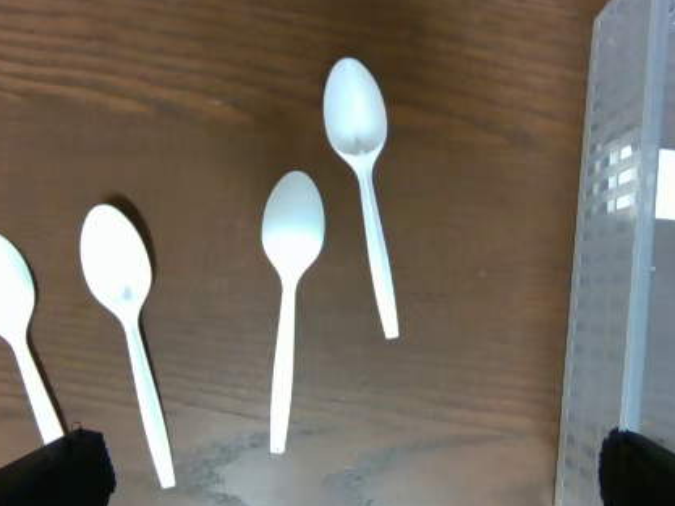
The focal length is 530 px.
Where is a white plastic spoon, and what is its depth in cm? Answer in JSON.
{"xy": [115, 264], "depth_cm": 30.5}
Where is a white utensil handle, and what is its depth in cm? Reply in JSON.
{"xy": [152, 413], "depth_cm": 30.9}
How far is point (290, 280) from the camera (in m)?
0.318
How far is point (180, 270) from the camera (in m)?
0.315
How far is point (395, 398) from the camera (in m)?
0.320
